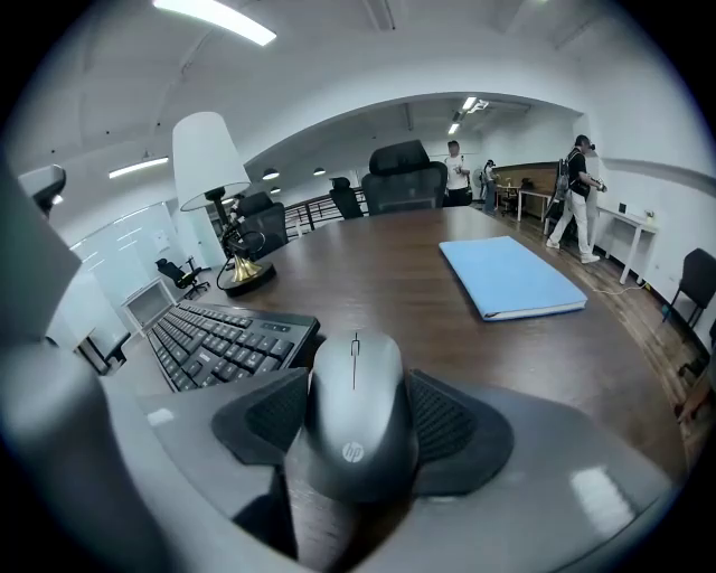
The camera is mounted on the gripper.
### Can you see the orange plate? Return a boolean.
False

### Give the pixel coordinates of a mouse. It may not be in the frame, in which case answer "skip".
column 356, row 417

